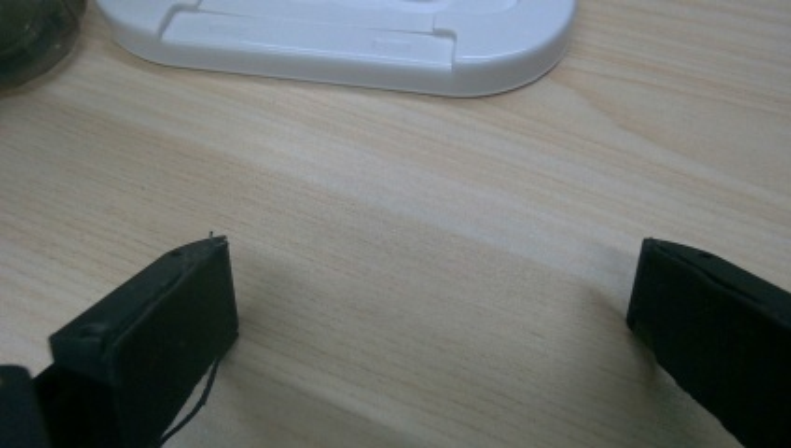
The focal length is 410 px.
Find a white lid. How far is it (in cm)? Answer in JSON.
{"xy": [441, 47], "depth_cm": 12.5}
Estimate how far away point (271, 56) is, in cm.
12.7
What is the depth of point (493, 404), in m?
0.089
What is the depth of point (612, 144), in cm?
12.1
